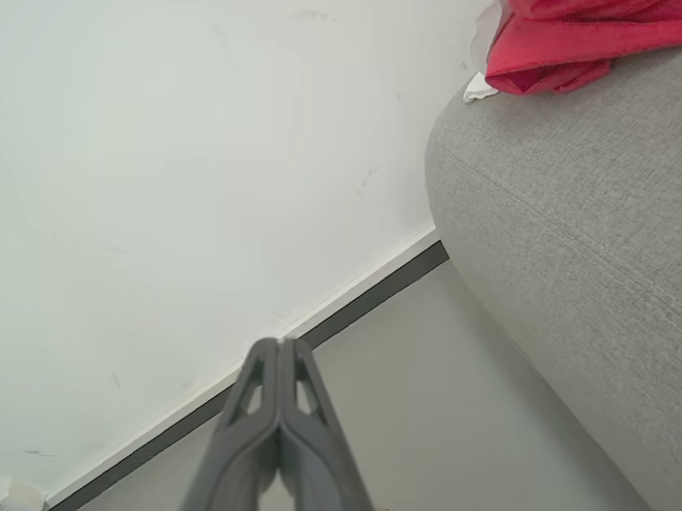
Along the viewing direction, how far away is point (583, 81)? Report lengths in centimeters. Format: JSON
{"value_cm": 31.5}

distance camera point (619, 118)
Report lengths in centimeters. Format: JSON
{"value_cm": 28.3}

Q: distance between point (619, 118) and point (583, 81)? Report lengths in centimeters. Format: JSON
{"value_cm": 4.5}

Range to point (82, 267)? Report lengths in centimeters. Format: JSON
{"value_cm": 70.2}

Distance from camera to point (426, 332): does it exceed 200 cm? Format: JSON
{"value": false}

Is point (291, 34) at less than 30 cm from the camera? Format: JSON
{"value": false}

